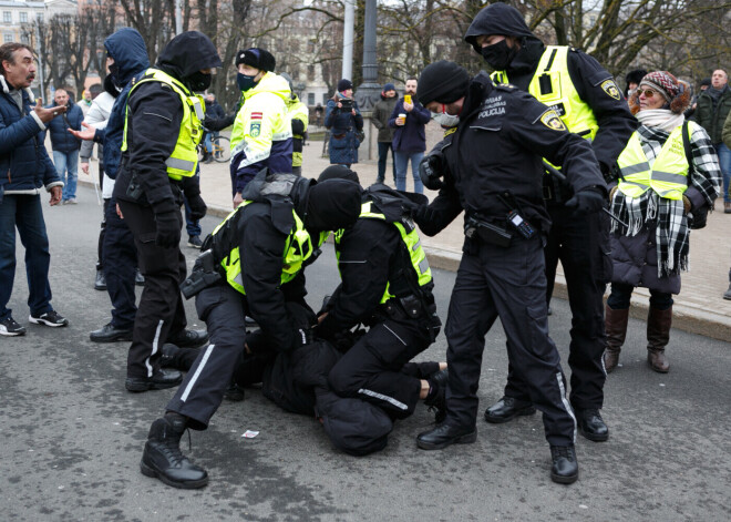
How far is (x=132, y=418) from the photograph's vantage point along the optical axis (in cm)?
412

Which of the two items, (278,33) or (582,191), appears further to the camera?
(278,33)

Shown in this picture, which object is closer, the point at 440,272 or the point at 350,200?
the point at 350,200

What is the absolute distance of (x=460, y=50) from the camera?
20406mm

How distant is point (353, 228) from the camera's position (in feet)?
12.8

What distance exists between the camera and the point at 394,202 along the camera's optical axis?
3996 millimetres

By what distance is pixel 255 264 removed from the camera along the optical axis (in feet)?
12.1

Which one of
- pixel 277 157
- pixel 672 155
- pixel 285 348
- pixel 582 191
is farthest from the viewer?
pixel 277 157

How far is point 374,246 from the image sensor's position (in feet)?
12.7

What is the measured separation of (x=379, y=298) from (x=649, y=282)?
1.97 metres

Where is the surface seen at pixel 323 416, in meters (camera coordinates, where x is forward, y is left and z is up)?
(3.87, 0.20, -0.76)

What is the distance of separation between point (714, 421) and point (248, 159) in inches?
142

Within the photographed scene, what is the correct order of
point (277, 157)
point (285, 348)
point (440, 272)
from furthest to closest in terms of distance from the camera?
point (440, 272)
point (277, 157)
point (285, 348)

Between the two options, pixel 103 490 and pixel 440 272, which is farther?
pixel 440 272

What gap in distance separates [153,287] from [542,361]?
7.51 feet

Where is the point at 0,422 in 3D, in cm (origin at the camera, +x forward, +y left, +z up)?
(400, 185, -82)

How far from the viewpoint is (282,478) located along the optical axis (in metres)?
3.49

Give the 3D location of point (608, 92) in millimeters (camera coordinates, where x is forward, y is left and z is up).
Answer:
(3863, -1186, 821)

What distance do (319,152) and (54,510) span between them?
2112cm

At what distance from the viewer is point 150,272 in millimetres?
4590

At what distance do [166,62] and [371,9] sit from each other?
10.2 m

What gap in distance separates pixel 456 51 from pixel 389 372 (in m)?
19.6

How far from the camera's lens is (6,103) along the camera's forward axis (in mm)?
5289
